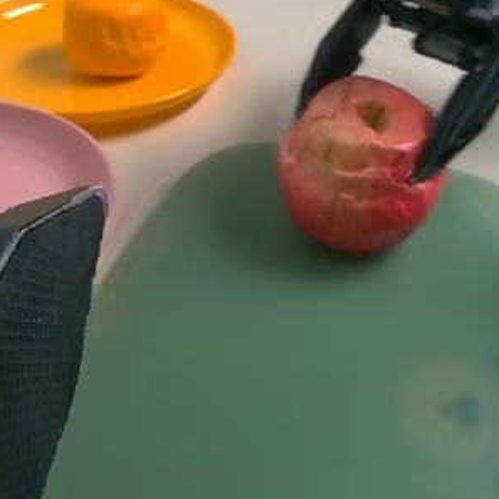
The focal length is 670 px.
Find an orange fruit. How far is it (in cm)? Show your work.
Position in the image: (115, 36)
Edge pixels: (64, 26), (165, 26)
Apparent size = 165 - 64 = 101 px
Actual size ≈ 6.2 cm
Depth = focal length · actual size / apparent size = 670 · 6.2 / 101 = 41.1 cm
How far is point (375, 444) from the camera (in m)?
0.229
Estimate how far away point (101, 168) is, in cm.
31.9
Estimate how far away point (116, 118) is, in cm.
37.7
